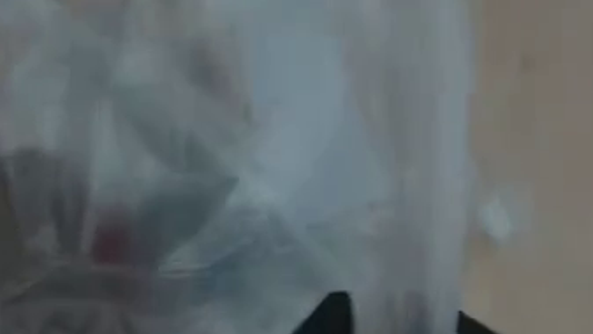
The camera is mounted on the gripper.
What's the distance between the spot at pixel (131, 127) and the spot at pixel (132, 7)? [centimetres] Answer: 4.7 cm
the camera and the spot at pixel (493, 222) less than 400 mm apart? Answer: yes
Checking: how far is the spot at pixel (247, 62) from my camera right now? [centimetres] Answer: 22.7 cm
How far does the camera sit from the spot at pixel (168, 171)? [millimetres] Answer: 231 mm
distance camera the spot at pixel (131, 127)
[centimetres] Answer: 23.3 cm
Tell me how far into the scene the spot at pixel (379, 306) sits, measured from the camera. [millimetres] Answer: 224 mm
